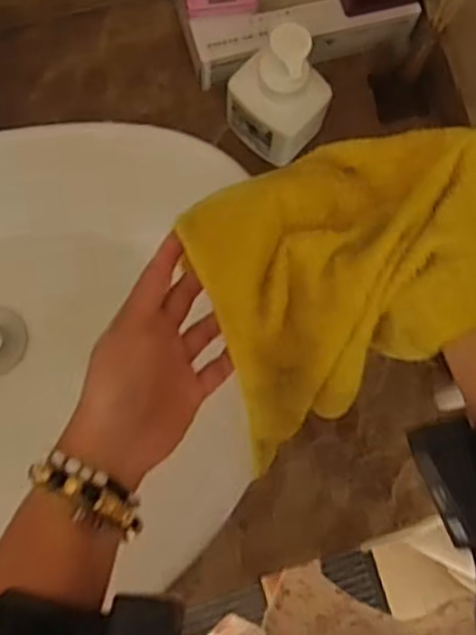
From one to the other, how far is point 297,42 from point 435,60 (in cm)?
22.4

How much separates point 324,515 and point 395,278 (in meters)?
0.32

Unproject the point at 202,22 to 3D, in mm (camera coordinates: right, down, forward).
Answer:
(-36, -292, 681)

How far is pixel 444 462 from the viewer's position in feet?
1.37

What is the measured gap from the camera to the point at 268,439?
54.2 centimetres

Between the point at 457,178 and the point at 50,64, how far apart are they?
48.9 centimetres

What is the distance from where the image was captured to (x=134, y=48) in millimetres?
757

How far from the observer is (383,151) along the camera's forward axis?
1.693 ft

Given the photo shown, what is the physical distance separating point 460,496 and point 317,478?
0.30m

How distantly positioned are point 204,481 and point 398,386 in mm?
242

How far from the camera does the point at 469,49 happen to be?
0.66 meters

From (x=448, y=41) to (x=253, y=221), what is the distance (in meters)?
0.36

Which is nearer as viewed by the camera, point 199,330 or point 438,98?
point 199,330

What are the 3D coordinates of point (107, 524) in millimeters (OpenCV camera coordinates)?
(-65, 102, 391)

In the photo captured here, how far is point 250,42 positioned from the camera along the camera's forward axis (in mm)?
691

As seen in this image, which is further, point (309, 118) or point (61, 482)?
point (309, 118)

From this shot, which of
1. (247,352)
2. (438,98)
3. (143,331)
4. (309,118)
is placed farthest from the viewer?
(438,98)

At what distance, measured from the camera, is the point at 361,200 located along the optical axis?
51.1cm

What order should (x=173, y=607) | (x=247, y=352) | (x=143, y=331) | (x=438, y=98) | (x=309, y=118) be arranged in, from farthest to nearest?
(x=438, y=98)
(x=309, y=118)
(x=247, y=352)
(x=143, y=331)
(x=173, y=607)

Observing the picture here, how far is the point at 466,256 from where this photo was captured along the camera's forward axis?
442 millimetres

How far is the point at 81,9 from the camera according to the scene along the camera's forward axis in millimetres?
750

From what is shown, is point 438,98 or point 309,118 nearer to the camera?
point 309,118

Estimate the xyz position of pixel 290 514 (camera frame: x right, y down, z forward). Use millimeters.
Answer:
(49, 177, 701)
